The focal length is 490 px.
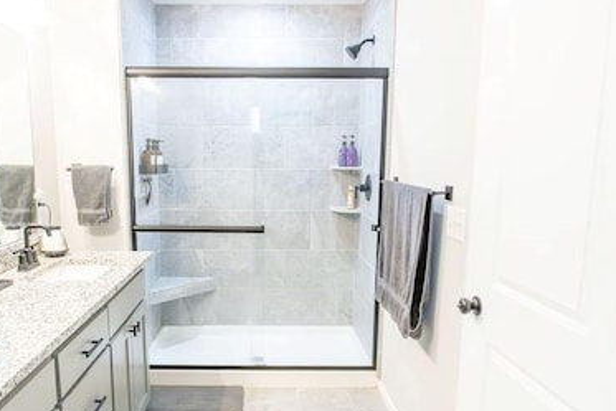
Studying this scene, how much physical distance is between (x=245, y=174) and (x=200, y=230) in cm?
82

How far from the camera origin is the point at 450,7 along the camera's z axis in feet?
6.76

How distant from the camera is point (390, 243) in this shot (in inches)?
102

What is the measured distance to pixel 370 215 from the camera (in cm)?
338

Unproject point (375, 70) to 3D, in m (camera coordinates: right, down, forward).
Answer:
(0.38, -0.78, 2.98)

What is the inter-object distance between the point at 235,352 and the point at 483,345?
82.0 inches

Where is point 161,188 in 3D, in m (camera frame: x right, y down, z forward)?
(-1.11, -0.12, 3.55)

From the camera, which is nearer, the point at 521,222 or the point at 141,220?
the point at 521,222

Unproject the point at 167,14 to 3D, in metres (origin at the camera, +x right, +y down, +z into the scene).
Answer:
(-1.06, -1.42, 3.64)

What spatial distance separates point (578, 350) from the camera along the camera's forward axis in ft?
3.89

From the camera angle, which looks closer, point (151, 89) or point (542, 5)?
point (542, 5)

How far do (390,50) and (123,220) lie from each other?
186 cm

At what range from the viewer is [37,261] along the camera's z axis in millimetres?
2272

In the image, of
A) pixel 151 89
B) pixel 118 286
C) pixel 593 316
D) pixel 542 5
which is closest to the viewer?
pixel 593 316

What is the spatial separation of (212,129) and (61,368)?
2536 millimetres

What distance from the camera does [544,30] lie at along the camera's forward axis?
1.35 metres

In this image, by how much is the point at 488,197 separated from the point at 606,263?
52cm

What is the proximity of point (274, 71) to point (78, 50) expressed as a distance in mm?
1131

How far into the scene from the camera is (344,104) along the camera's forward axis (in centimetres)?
382

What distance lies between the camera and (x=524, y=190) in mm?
1415

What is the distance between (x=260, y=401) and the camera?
285cm

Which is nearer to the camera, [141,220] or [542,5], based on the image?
[542,5]

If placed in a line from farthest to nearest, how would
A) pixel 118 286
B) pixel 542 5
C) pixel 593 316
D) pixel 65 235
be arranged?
pixel 65 235
pixel 118 286
pixel 542 5
pixel 593 316
